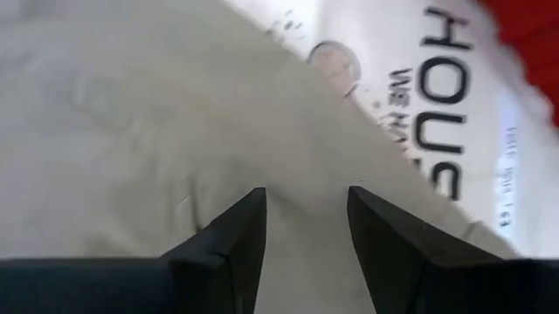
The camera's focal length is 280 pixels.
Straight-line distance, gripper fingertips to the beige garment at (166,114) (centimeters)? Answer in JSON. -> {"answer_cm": 8.3}
